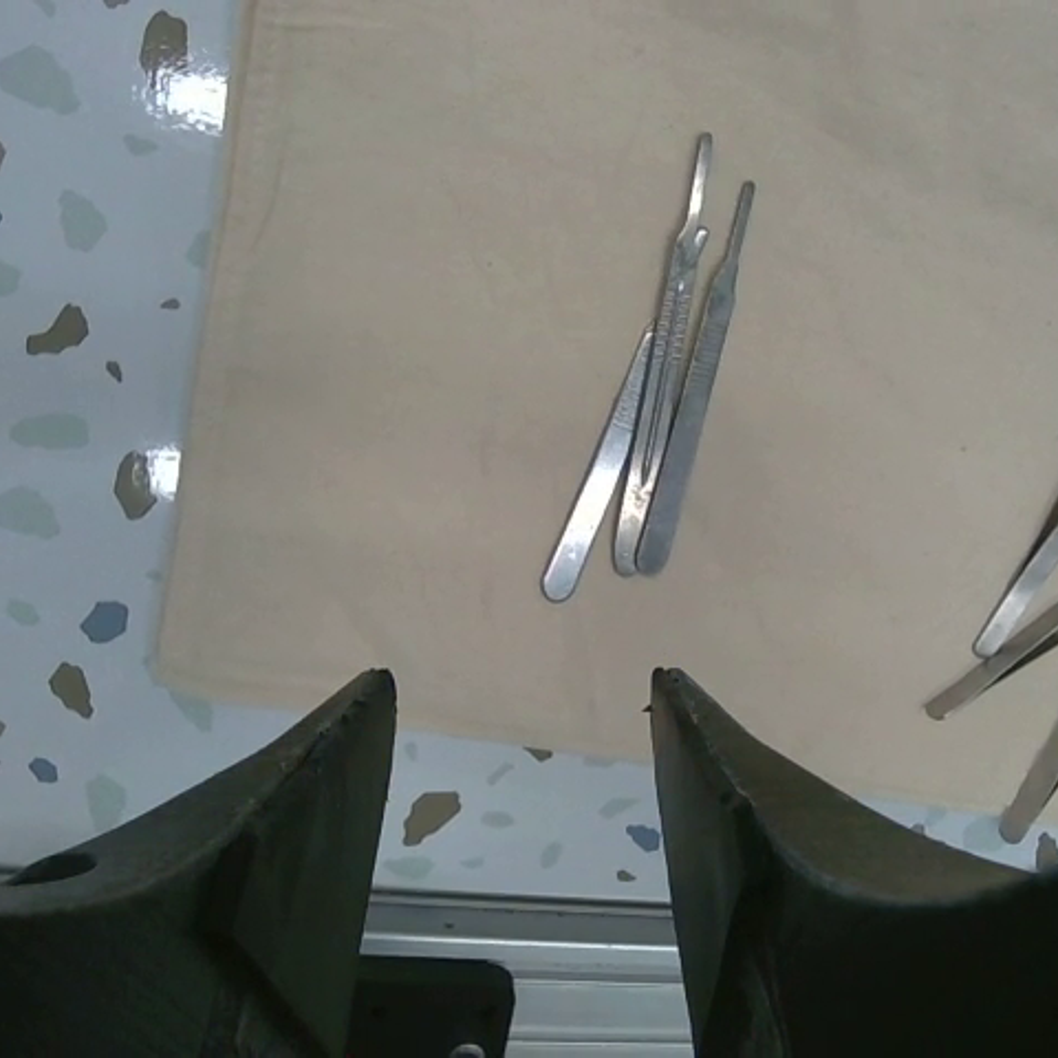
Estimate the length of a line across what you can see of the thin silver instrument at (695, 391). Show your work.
Real span ≈ 12.6 cm
Edges: (647, 574), (751, 182)
Span in the image = √((751 - 647)² + (574 - 182)²) = 406 px
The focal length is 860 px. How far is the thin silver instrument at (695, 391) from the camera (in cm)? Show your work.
Distance from the camera = focal length × real span / span in the image = 860 × 12.6 / 406 = 26.7 cm
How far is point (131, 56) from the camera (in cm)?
22.5
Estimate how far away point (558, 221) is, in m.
0.251
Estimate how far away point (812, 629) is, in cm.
30.3
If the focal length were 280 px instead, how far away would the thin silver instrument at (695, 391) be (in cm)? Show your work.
Distance from the camera = focal length × real span / span in the image = 280 × 12.6 / 406 = 8.7 cm
